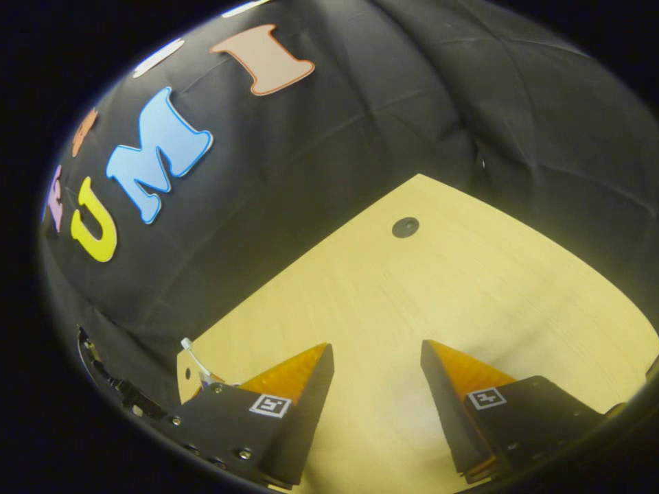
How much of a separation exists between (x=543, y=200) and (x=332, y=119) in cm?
54.9

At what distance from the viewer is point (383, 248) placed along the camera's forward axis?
1.297 feet

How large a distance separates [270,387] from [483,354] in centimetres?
23.1

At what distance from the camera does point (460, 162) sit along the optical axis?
20.24 inches

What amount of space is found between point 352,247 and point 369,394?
31.5cm

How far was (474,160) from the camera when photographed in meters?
0.50

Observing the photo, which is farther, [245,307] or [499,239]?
[245,307]

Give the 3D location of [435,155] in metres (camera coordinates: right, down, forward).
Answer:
(0.283, -0.297, 0.514)

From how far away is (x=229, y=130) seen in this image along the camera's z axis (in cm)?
39.9

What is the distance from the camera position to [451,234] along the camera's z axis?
1.060 feet

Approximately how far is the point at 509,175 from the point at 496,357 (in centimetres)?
49.7

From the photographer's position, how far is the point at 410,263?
0.34m

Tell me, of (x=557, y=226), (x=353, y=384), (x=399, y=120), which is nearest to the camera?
(x=353, y=384)

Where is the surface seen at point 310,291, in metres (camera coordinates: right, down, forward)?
(-0.039, 0.100, 0.427)

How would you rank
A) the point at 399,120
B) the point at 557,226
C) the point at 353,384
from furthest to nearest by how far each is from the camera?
the point at 399,120 > the point at 557,226 > the point at 353,384

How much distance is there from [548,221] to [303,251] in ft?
2.13

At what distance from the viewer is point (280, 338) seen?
378mm

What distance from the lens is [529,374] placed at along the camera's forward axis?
121 mm

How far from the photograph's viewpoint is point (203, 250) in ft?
1.75

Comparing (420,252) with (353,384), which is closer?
(353,384)

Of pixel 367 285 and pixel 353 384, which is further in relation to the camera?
pixel 367 285

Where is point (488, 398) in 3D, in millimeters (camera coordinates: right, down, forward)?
(59, 70, 50)

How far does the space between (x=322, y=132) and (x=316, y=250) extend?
319 millimetres
